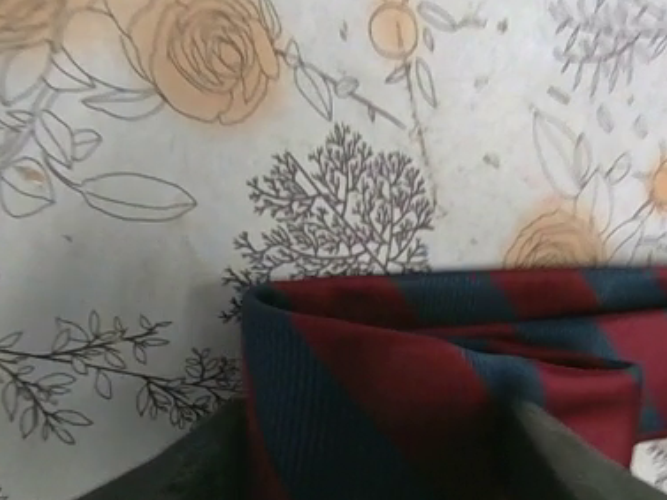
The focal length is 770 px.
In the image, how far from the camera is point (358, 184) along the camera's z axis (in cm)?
16.4

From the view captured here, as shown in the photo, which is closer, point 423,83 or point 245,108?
point 245,108

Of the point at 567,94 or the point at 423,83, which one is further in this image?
the point at 567,94

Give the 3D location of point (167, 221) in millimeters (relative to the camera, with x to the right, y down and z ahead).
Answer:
(-30, -5, 143)

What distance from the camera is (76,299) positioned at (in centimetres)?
13.5

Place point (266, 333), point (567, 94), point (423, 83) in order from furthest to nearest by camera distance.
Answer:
1. point (567, 94)
2. point (423, 83)
3. point (266, 333)

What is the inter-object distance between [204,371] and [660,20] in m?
0.16

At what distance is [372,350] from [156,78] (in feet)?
0.20

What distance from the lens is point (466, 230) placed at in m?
0.18

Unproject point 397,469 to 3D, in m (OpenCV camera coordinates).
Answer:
(0.011, 0.037, 0.126)

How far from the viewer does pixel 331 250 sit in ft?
0.53

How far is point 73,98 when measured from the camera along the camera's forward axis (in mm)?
134

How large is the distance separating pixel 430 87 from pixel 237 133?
0.159 ft

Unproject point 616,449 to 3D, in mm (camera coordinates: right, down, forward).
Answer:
(61, 43, 157)

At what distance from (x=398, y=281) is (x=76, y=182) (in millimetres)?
68

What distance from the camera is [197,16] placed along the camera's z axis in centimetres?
14.5

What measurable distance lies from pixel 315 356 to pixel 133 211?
0.04m

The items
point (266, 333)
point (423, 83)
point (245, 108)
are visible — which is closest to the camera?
point (266, 333)

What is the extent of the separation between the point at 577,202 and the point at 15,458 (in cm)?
14.6

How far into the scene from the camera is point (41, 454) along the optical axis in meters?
0.13

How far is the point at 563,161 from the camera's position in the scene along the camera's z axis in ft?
0.65

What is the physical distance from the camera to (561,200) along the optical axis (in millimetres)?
197
